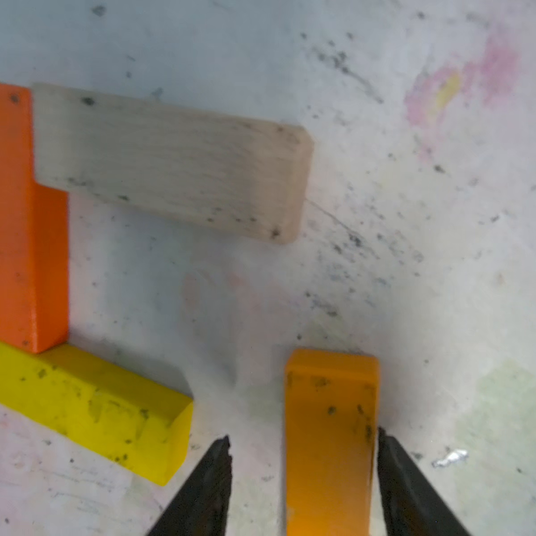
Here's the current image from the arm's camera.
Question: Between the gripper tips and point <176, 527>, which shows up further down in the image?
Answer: In the image, point <176, 527> appears further down.

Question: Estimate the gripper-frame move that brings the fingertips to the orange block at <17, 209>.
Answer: It's 9.7 centimetres left, 6.1 centimetres up and 3.9 centimetres forward in the gripper's frame.

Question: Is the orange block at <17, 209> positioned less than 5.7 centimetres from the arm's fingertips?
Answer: Nope

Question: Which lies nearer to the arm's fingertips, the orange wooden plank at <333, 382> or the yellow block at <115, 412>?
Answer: Closer one's the orange wooden plank.

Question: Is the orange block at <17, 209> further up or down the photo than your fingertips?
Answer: In the photo, the orange block at <17, 209> appears further up.

